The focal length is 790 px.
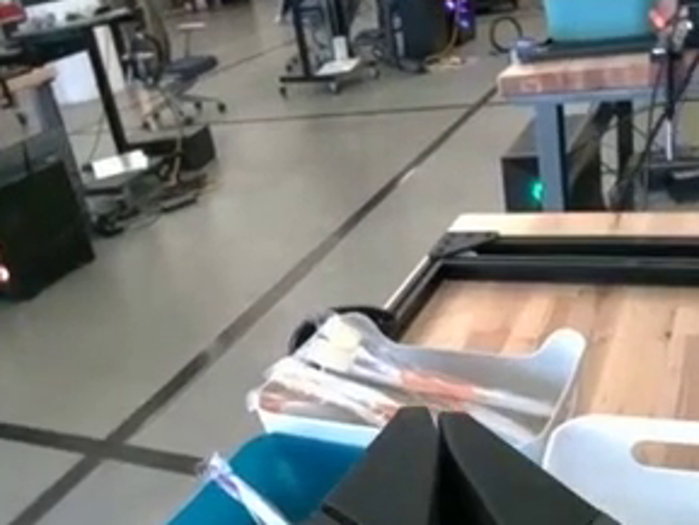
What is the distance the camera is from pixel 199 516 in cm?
44.7

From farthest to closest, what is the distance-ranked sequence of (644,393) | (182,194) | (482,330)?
(182,194) > (482,330) > (644,393)

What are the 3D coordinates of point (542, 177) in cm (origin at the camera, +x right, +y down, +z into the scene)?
(44.3, -19.1, 180.3)

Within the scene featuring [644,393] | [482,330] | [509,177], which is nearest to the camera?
[644,393]

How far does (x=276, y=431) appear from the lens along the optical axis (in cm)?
49.3

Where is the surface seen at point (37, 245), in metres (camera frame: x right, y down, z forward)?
(-1.329, -0.068, 3.369)

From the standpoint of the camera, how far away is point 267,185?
4.24 meters

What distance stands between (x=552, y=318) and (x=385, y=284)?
2.15m

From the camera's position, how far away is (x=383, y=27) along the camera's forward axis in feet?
19.26

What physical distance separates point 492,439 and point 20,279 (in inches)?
137.86

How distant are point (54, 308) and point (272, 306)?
3.214ft

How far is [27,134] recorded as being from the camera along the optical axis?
3.78 m

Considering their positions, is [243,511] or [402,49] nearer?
[243,511]

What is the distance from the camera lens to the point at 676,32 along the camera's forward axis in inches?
65.43

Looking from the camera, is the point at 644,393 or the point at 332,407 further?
the point at 644,393

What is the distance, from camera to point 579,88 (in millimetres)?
1694

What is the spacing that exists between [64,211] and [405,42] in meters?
3.18

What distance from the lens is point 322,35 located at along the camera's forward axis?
6226 millimetres

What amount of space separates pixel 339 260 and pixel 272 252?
1.125 ft

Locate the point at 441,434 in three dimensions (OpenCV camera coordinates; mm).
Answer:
(11, 21, 94)

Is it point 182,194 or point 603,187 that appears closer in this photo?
point 603,187

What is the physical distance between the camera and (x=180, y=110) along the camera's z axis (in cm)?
525.9

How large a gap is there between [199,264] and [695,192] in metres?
1.95
